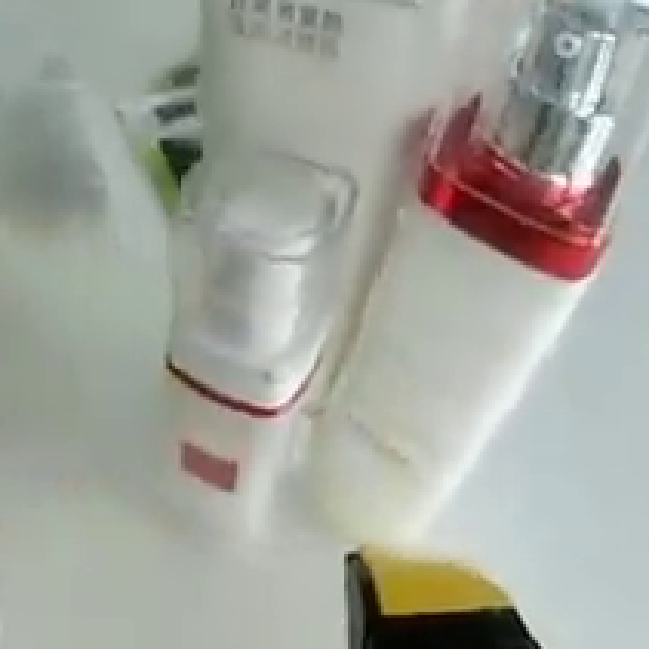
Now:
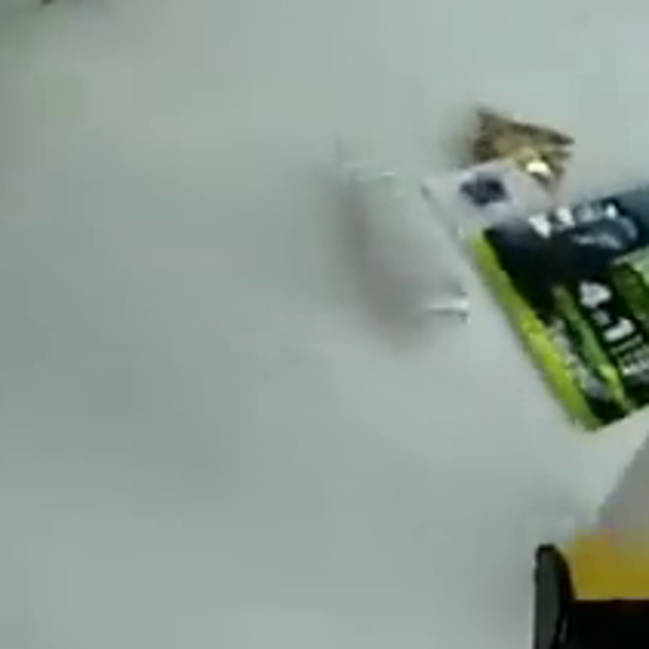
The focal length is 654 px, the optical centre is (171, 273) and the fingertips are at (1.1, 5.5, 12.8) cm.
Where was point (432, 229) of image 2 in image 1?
[97, 129]
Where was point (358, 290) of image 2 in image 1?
[21, 183]
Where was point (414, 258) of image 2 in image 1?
[64, 145]
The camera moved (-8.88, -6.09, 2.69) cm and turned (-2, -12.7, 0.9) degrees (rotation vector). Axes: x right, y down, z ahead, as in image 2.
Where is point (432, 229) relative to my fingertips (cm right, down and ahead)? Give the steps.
Match in image 1: (97, 129)
Lens distortion: too large to triangulate
Depth by eye ~ 31.3 cm
Right of the camera ~ 13.3 cm
Down from the camera ~ -2.3 cm
Offset = (right, down, depth) - fingertips = (13.3, -2.3, 31.3) - (1.1, 5.5, 12.8) = (12.2, -7.8, 18.5) cm
Between the fingers? no
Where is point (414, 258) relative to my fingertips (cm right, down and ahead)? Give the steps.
Match in image 1: (64, 145)
Lens distortion: small
Without the rotation = (64, 145) rotated by (2, 12.7, -0.9) degrees = (208, 123)
Shift in x = 208 - 414 = -206 px
Pixels from centre = 208 - 171 = 37 px
Depth = (focal length * move right - pixels from centre * move ahead) / shift = (654 * (-8.88) - 37 * 2.69) / (-206) = (-5807.52 - 99.53) / (-206) = -5907.05 / (-206) = 28.7 cm
Right of the camera ~ 11.2 cm
Down from the camera ~ -0.7 cm
Offset = (right, down, depth) - fingertips = (11.2, -0.7, 28.7) - (1.1, 5.5, 12.8) = (10.1, -6.2, 15.9) cm
Between the fingers? no
